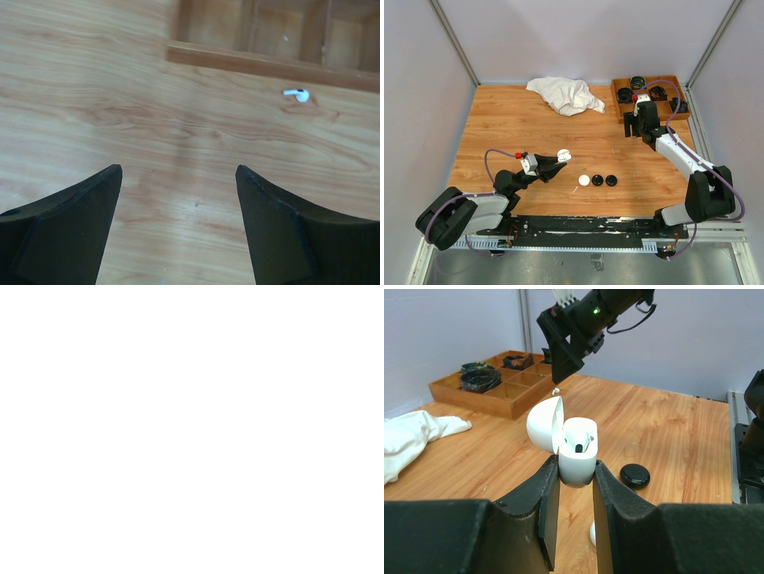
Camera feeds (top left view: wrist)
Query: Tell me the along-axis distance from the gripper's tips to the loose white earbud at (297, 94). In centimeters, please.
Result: 15.4
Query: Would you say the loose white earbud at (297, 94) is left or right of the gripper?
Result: right
